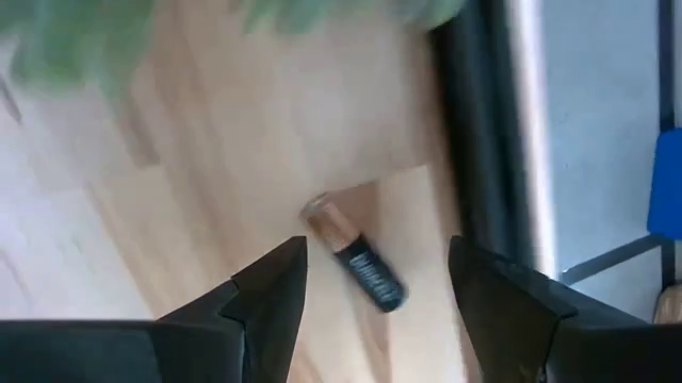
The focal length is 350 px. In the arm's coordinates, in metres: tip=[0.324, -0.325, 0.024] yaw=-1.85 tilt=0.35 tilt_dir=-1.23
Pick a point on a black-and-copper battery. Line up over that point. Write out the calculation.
Black-and-copper battery: pixel (360, 261)
Where the gripper would land: (351, 228)
Gap right in the picture ≈ 0.004 m
Gap up in the picture ≈ -0.014 m
Picture right, in the arm's axes = (cos(yaw), sin(yaw)) = (cos(-1.85), sin(-1.85)) = (-0.276, -0.961)
Picture up, in the arm's axes = (-sin(yaw), cos(yaw)) = (0.961, -0.276)
Move = gap right * picture right + gap up * picture up = 0.004 * (-0.276, -0.961) + (-0.014) * (0.961, -0.276) = (-0.015, 0.000) m
New position = tip + move = (0.324, -0.325) + (-0.015, 0.000) = (0.309, -0.325) m
Length of the move = sqrt((-0.015)^2 + 0.000^2) = 0.015 m
Lined up to begin with (within 0.02 m)? 0.015 < 0.02, so yes
